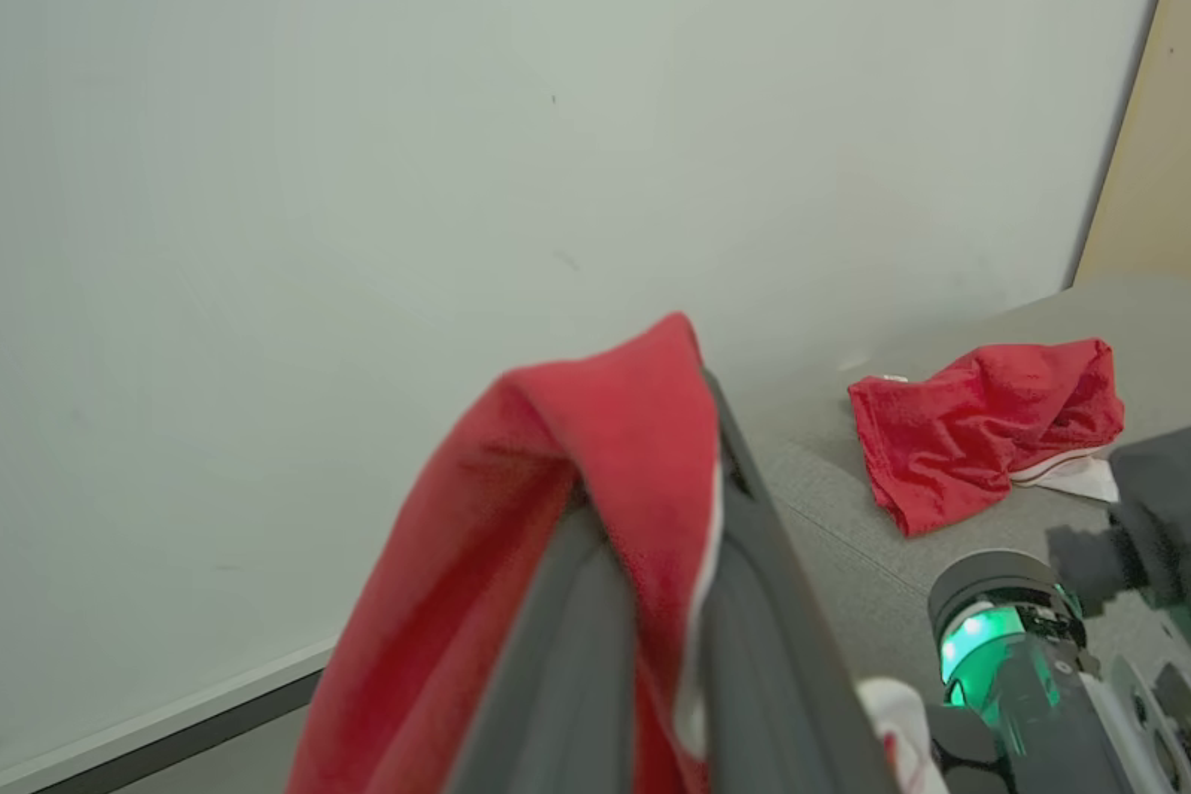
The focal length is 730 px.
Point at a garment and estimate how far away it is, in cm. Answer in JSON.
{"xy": [966, 429], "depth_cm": 55.0}
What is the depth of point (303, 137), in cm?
56.4
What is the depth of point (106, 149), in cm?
48.6
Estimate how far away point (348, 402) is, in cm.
66.3
